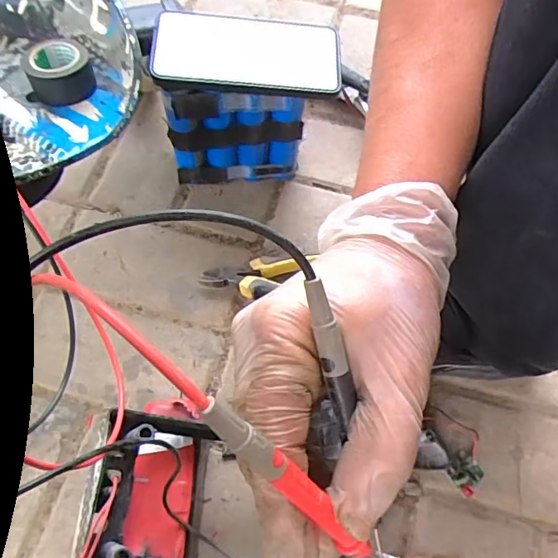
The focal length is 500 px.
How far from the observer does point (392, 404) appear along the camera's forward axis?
0.17 metres

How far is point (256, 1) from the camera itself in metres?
0.68

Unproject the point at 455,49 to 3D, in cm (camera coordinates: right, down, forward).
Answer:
(8.1, -10.5, 22.7)

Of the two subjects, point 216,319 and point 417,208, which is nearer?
point 417,208

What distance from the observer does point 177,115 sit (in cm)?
44.9

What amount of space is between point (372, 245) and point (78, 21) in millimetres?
366

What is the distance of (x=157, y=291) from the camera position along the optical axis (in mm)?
502

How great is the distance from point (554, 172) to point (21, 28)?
45.4 centimetres

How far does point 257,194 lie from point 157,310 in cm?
16.9

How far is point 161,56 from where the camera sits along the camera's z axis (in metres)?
0.48

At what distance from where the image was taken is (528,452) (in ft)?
1.47

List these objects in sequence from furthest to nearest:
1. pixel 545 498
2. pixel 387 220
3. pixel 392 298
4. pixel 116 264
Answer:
pixel 116 264 > pixel 545 498 > pixel 387 220 > pixel 392 298

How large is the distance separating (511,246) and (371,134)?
0.290ft

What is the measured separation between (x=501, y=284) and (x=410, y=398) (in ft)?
0.40

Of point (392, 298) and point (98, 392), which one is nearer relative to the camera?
point (392, 298)

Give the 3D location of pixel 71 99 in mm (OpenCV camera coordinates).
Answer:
(-157, -135, 376)

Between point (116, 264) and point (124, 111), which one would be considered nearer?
point (124, 111)

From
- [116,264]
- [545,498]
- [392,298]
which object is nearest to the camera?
[392,298]

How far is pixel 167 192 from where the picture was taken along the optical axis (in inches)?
21.58

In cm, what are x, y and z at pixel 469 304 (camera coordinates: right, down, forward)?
(11.5, 1.5, 30.1)

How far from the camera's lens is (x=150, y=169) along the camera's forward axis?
566 millimetres

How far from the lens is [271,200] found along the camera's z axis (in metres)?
0.55

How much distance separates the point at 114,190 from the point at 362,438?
1.486 feet
